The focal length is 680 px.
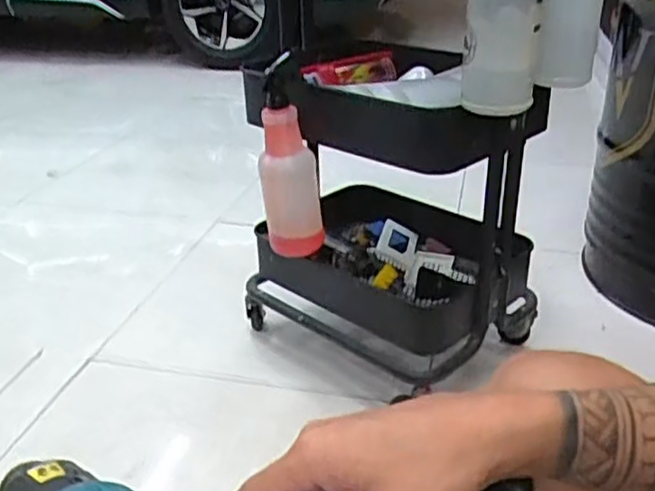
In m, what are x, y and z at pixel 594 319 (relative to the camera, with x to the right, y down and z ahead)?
(0.560, 0.156, 1.420)

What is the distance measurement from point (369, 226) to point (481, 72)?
0.598m

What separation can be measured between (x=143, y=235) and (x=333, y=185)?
77.8 centimetres

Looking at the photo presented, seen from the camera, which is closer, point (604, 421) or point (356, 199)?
point (604, 421)

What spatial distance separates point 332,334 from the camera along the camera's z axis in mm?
1118

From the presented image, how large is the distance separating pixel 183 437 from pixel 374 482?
0.903m

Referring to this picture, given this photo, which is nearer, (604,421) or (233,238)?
(604,421)

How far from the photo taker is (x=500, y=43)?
74.2 cm

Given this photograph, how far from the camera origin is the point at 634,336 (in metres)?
1.325

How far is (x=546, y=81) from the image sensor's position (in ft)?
2.908

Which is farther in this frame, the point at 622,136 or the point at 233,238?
the point at 233,238

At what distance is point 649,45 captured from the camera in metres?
1.228

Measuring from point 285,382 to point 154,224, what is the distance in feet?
2.902

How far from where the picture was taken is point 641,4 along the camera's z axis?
3.998 feet

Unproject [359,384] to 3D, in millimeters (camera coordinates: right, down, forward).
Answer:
(54, 238, 1161)

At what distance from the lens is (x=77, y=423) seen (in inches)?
42.41

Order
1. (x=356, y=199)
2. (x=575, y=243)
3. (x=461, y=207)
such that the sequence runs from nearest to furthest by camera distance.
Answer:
(x=461, y=207) → (x=356, y=199) → (x=575, y=243)

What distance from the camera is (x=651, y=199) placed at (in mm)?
1227

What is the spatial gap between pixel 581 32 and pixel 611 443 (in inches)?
26.84

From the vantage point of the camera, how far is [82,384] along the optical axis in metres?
1.104

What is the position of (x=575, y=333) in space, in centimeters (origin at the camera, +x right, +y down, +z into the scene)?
(51.8, 18.4, 141.3)

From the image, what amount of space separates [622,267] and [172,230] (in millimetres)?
1189

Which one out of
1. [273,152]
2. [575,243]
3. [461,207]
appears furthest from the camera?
[575,243]
